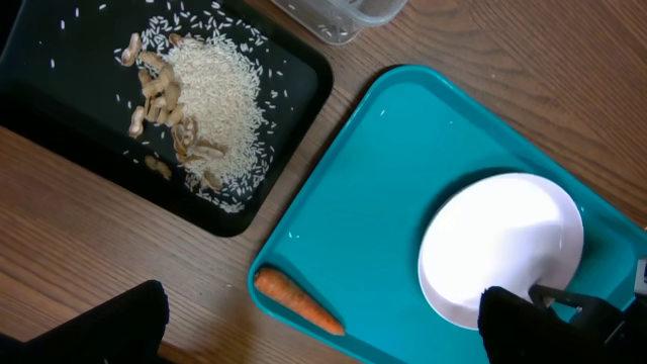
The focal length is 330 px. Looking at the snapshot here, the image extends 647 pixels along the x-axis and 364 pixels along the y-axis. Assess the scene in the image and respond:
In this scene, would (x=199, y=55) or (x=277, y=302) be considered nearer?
(x=199, y=55)

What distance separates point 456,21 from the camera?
0.308 meters

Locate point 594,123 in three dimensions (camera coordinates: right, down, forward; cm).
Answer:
(28.7, -6.3, 34.5)

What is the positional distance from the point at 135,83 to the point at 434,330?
41.8 cm

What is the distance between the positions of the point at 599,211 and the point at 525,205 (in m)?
0.088

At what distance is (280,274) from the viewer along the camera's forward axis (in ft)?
1.127

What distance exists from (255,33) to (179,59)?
7.2 centimetres

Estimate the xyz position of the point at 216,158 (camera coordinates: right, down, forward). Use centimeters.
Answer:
(-10.4, -2.4, 31.9)

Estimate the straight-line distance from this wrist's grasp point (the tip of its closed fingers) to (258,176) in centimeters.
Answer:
24.5

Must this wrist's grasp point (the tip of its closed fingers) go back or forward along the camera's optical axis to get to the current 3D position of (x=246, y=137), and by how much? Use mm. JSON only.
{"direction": "forward", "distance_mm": 221}

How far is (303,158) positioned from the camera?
1.083 feet

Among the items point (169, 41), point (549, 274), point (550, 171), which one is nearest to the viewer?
point (169, 41)

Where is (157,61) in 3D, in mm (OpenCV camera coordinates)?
(-150, -110, 293)

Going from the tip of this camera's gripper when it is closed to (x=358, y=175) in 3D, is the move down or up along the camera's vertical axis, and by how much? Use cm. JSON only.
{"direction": "up", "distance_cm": 4.1}

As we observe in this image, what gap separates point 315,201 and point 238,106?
12.1 centimetres

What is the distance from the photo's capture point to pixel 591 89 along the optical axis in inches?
13.21

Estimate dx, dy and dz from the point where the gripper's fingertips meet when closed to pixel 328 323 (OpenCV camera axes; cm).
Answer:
(0.5, 12.2, 26.9)

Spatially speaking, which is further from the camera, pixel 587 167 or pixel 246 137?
pixel 587 167

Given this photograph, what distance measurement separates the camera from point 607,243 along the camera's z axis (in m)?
0.383

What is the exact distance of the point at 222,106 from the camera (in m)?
0.307

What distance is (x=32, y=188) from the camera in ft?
1.035

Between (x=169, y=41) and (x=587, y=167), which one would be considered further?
(x=587, y=167)

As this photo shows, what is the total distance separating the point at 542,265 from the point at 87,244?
50.2 cm

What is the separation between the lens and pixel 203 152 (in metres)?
0.316

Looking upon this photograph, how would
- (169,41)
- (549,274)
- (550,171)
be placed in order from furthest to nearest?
1. (549,274)
2. (550,171)
3. (169,41)

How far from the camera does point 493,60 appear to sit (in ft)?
1.050

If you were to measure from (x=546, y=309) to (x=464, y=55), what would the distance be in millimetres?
288
